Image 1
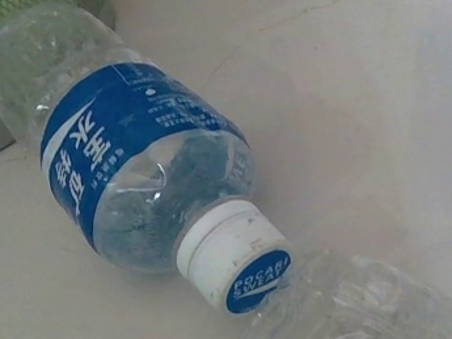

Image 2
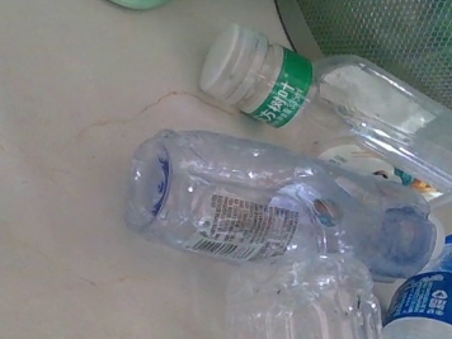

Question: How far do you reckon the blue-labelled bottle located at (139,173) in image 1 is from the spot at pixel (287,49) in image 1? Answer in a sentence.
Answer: The 3D distance between the blue-labelled bottle located at (139,173) in image 1 and the spot at pixel (287,49) in image 1 comes to 145 mm.

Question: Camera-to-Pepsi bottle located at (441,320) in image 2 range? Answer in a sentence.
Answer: The camera sees the Pepsi bottle located at (441,320) in image 2 at a depth of 239 mm.

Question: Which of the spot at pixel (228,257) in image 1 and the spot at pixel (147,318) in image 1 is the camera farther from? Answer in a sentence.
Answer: Between the spot at pixel (147,318) in image 1 and the spot at pixel (228,257) in image 1, the one that lies farther from the camera is the spot at pixel (147,318) in image 1.

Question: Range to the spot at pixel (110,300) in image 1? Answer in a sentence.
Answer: The distance from the camera to the spot at pixel (110,300) in image 1 is 196 mm.

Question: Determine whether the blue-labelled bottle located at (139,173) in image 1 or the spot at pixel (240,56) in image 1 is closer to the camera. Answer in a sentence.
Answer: Of the two, the blue-labelled bottle located at (139,173) in image 1 and the spot at pixel (240,56) in image 1, the one nearest the camera is the blue-labelled bottle located at (139,173) in image 1.

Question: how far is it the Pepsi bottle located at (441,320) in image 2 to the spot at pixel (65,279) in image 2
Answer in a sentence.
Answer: The 3D distance between the Pepsi bottle located at (441,320) in image 2 and the spot at pixel (65,279) in image 2 comes to 174 mm.

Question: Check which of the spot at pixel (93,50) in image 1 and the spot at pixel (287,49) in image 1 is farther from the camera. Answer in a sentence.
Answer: Looking at the spot at pixel (93,50) in image 1 and the spot at pixel (287,49) in image 1, the one further back is the spot at pixel (287,49) in image 1.

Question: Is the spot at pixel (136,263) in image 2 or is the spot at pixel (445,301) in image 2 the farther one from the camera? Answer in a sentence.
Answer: Between the spot at pixel (136,263) in image 2 and the spot at pixel (445,301) in image 2, the more distant from the lens is the spot at pixel (445,301) in image 2.

